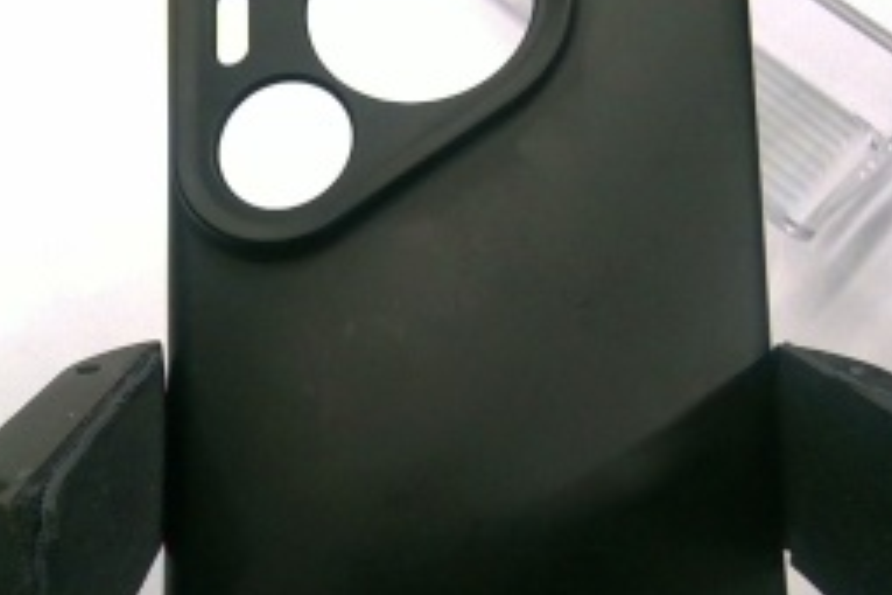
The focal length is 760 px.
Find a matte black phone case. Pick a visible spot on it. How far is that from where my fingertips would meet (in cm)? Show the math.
Where the fingertips would meet: pixel (452, 391), depth ~ 11.2 cm
Matte black phone case: pixel (480, 593), depth ~ 9.1 cm
Ahead = object depth - fingertip depth = 9.1 - 11.2 = -2.1 cm
Right of the fingertips ~ 0.2 cm
Down from the fingertips ~ 2.4 cm
Distance = sqrt(ahead**2 + right**2 + down**2) = sqrt((-2.1)**2 + 0.2**2 + 2.4**2) = 3.2 cm
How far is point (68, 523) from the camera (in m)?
0.07
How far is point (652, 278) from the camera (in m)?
0.09
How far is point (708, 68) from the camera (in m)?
0.10
